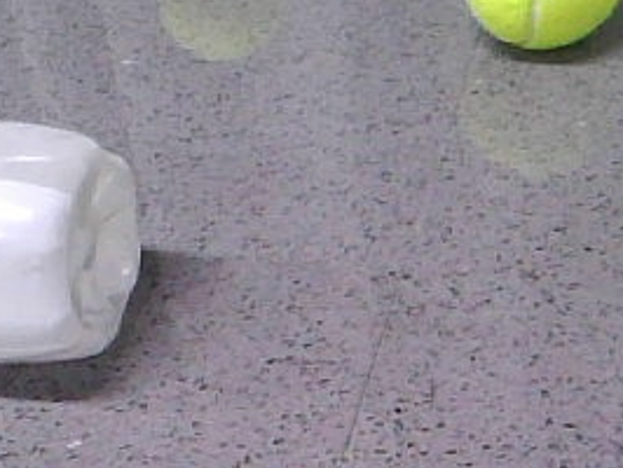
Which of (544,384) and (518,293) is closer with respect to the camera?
(544,384)

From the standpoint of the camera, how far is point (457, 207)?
1.311 ft

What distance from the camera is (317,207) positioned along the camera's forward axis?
40.9 cm

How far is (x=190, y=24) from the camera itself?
544 millimetres

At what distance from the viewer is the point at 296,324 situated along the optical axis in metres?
0.357

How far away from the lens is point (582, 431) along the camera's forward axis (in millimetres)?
308

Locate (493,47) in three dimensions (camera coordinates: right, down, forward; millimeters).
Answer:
(77, -78, 490)

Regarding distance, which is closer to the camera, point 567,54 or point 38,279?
point 38,279

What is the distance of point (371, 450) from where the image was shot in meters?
0.311

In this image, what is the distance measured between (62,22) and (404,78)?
0.184 metres

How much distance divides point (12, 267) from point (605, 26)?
0.958ft

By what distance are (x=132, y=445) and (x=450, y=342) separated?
0.324 ft

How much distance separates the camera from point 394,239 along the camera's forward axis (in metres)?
0.388

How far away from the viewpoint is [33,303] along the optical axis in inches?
12.46

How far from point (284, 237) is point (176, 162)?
71 millimetres

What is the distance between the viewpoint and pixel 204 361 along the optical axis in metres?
0.348

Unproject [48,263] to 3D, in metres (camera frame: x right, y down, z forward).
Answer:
(-0.072, 0.008, 0.312)

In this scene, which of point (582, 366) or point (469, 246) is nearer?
point (582, 366)

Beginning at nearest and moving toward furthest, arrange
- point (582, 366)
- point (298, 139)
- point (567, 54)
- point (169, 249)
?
point (582, 366), point (169, 249), point (298, 139), point (567, 54)

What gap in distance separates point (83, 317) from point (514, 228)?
0.484ft

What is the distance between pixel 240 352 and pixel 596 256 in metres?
0.119

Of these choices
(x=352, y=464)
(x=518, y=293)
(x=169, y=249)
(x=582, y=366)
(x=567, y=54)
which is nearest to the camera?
(x=352, y=464)

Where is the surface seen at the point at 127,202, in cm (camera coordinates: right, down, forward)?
(-5.6, -1.0, 35.3)
